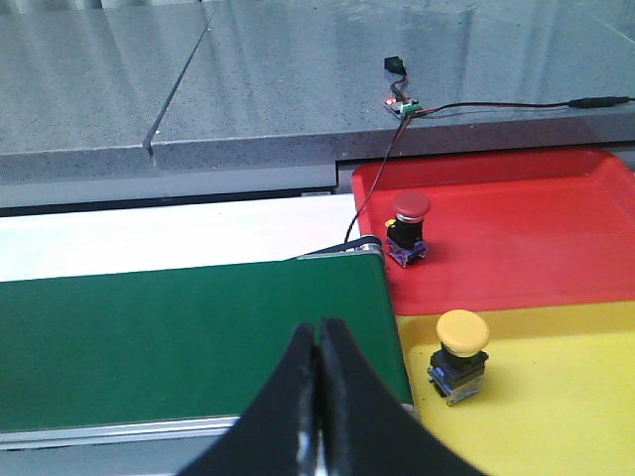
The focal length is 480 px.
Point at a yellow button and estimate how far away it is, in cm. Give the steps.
Position in the image: (461, 329)
Edge pixels: (444, 314), (480, 349)
Size in pixels = sqrt((480 - 444)**2 + (349 - 314)**2) = 50 px
Real size ~ 3.6 cm
Depth = focal length * real size / size in pixels = 480 * 3.6 / 50 = 34.6 cm
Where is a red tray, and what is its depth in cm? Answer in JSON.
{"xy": [530, 228], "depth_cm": 55.3}
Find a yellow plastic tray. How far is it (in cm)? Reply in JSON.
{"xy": [552, 412], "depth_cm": 38.4}
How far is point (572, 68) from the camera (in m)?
0.664
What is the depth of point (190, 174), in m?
0.610
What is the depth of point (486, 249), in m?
0.531
